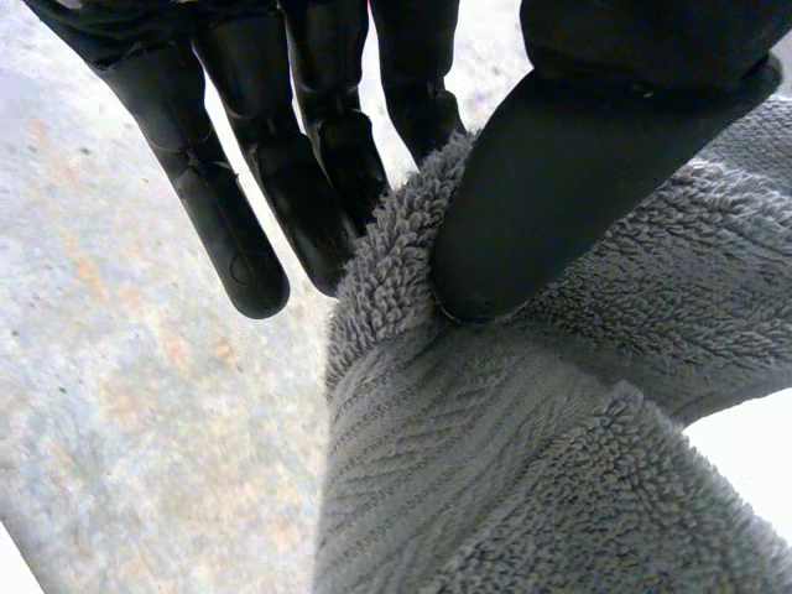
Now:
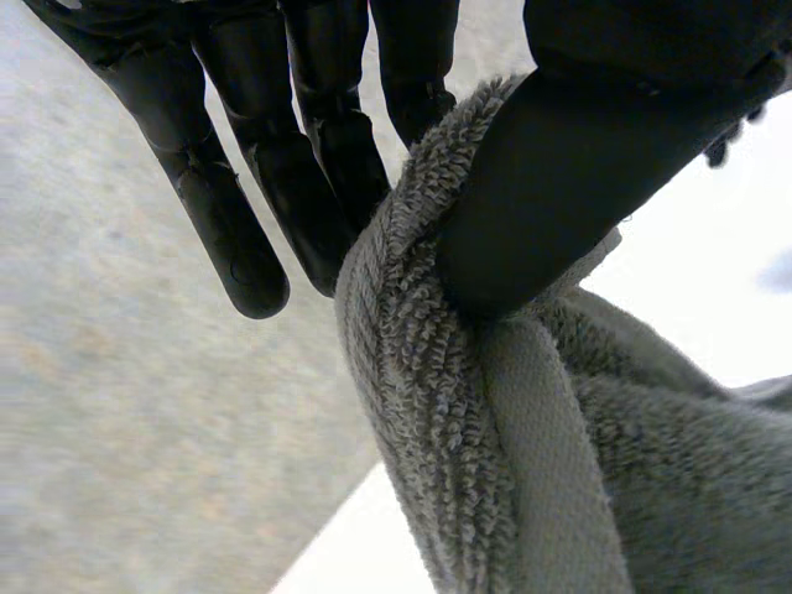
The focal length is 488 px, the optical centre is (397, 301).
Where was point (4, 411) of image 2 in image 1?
[138, 394]
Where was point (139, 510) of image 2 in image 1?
[220, 521]
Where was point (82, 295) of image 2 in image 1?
[228, 307]
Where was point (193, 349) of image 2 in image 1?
[307, 379]
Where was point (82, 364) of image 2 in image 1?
[211, 368]
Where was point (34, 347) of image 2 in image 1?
[178, 343]
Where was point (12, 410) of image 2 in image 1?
[145, 395]
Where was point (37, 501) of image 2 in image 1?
[140, 485]
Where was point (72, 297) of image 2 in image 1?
[220, 307]
